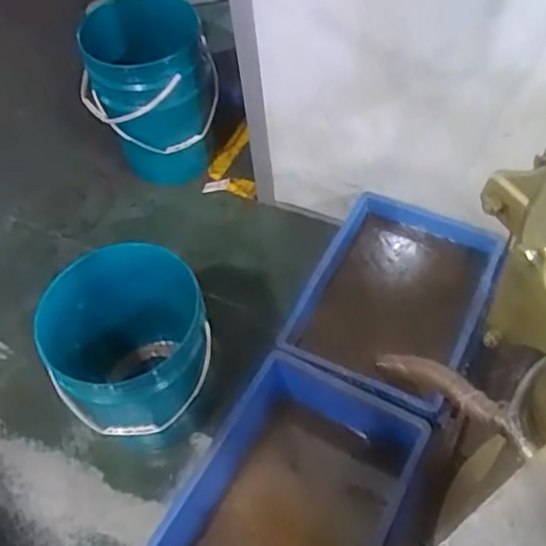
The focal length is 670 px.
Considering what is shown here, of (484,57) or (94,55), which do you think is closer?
(484,57)

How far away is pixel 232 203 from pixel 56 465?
787mm

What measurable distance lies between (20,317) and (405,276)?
0.999m

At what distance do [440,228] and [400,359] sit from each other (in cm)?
36.0

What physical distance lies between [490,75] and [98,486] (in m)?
1.137

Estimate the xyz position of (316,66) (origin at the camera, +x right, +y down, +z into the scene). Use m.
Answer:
(0.102, -0.485, 1.526)

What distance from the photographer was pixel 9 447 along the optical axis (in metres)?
1.477

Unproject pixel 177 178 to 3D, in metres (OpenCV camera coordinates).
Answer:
(-0.253, -0.253, 1.775)

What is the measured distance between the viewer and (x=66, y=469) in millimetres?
1432

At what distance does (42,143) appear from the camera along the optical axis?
1.806m

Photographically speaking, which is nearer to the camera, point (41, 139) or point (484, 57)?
point (484, 57)

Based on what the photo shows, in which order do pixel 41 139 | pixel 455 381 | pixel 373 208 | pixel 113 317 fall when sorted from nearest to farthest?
pixel 455 381 → pixel 113 317 → pixel 373 208 → pixel 41 139

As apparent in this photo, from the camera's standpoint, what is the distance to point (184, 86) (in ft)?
5.210

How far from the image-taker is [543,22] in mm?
1125

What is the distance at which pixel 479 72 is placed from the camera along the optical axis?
127.8 centimetres

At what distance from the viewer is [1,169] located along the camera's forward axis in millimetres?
1852

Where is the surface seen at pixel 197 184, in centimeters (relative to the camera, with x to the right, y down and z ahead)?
(-20.6, -24.7, 183.9)

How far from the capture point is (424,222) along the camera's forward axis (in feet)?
5.096

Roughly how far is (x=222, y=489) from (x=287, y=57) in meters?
0.975

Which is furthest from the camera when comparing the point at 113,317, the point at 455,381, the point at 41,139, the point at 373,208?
the point at 41,139

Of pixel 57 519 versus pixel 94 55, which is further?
pixel 94 55

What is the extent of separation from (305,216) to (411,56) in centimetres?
55.0

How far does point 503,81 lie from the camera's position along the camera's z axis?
4.140 feet
